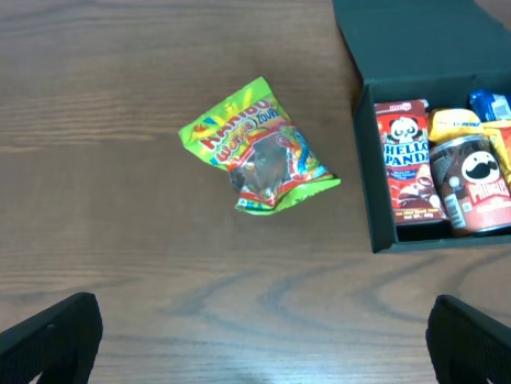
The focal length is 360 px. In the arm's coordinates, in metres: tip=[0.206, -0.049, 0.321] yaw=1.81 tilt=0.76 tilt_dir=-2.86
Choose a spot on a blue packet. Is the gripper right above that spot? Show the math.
Blue packet: pixel (493, 107)
Going straight down, the gripper lands at: (271, 301)
Error right in the picture ≈ 0.259 m
Error up in the picture ≈ 0.216 m
Picture right, in the arm's axes = (cos(yaw), sin(yaw)) = (cos(1.81), sin(1.81)) = (-0.237, 0.972)
Picture up, in the arm's axes = (-sin(yaw), cos(yaw)) = (-0.972, -0.237)
Move = error right * picture right + error up * picture up = 0.259 * (-0.237, 0.972) + 0.216 * (-0.972, -0.237) = (-0.271, 0.201) m
New position = tip + move = (0.206, -0.049) + (-0.271, 0.201) = (-0.065, 0.152) m
Length of the move = sqrt((-0.271)^2 + 0.201^2) = 0.337 m
Lined up (within 0.02 m)? 0.337 >= 0.02, so no
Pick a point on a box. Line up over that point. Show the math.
Box: pixel (432, 50)
Going straight down, the gripper lands at: (271, 301)
Error right in the picture ≈ 0.195 m
Error up in the picture ≈ 0.287 m
Picture right, in the arm's axes = (cos(yaw), sin(yaw)) = (cos(1.81), sin(1.81)) = (-0.237, 0.972)
Picture up, in the arm's axes = (-sin(yaw), cos(yaw)) = (-0.972, -0.237)
Move = error right * picture right + error up * picture up = 0.195 * (-0.237, 0.972) + 0.287 * (-0.972, -0.237) = (-0.325, 0.122) m
New position = tip + move = (0.206, -0.049) + (-0.325, 0.122) = (-0.119, 0.073) m
Length of the move = sqrt((-0.325)^2 + 0.122^2) = 0.347 m
Lined up before the move (within 0.02 m)? 0.347 >= 0.02, so no
